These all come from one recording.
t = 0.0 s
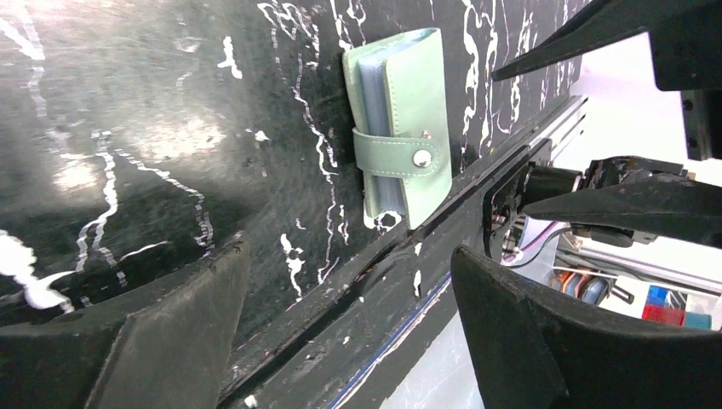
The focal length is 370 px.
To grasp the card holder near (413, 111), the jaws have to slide right.
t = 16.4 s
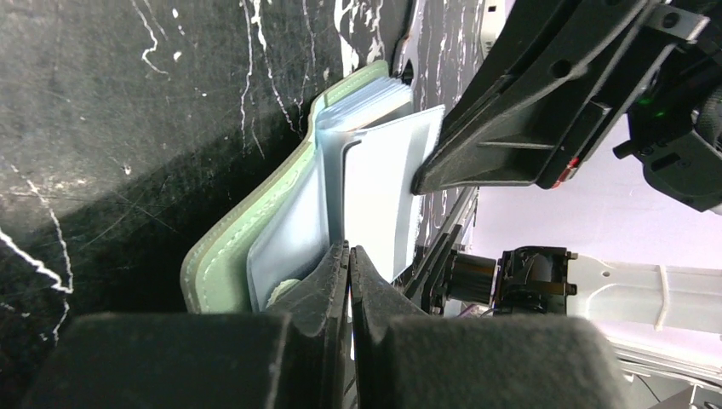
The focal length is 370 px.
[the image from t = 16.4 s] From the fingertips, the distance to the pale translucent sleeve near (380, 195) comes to 3 centimeters.
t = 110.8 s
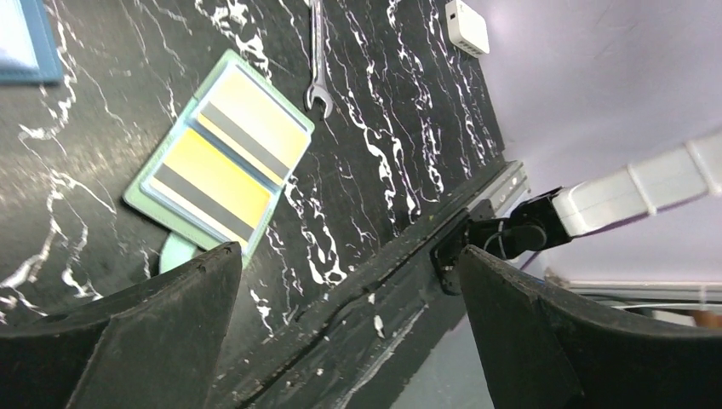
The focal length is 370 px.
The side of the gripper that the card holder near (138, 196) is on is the left.
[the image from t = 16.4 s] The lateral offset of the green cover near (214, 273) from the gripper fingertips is 3 centimeters left.
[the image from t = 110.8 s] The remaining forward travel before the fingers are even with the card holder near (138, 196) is 8 centimeters.
